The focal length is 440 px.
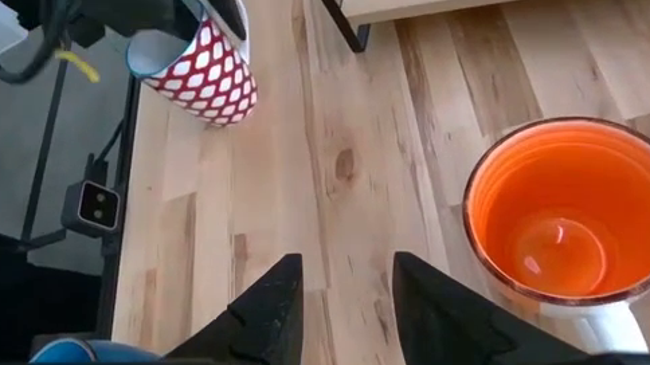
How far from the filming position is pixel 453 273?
300 mm

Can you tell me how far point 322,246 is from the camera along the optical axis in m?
0.35

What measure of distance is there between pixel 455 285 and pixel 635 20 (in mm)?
337

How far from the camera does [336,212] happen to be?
35.6 cm

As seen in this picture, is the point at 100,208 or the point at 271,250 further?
the point at 100,208

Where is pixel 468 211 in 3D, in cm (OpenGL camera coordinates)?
(6.7, -1.4, -20.7)

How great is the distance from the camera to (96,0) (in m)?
0.29

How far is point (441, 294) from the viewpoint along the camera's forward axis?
0.08 m

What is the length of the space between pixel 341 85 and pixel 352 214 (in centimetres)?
13.0

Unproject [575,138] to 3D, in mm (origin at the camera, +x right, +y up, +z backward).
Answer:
(120, 21, -211)

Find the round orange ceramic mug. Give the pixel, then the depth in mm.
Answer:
(578, 216), 258 mm

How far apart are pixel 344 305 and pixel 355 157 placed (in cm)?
12.3

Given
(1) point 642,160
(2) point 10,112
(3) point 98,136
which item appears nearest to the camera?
(1) point 642,160

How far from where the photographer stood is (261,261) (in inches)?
14.42

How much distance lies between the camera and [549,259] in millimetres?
269

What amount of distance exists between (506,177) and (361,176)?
149 millimetres

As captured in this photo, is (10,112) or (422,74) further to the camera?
(10,112)

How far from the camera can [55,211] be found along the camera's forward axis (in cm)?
189.8
